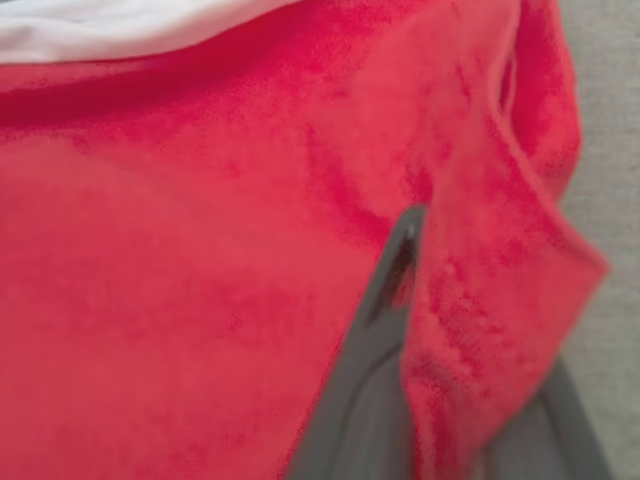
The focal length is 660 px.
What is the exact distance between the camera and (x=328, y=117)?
0.14m

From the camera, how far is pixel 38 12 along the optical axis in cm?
17.1

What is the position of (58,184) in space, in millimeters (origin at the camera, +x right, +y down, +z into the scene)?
(-53, -12, 148)

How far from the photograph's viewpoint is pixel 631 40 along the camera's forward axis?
145 mm

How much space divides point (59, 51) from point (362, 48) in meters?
0.07

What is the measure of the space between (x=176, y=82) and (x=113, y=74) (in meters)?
0.01

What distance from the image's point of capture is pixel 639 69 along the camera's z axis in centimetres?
13.8

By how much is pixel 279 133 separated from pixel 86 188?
1.59 inches

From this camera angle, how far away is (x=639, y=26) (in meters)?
0.15

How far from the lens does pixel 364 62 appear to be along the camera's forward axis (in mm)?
148

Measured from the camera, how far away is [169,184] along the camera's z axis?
0.482 ft

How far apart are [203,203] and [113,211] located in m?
0.02

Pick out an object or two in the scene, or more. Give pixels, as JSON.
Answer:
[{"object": "red cloth", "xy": [3, 247]}]

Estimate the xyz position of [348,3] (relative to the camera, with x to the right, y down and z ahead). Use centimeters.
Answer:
(0.7, -5.8, 16.0)

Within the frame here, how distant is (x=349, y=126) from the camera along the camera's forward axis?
137 millimetres
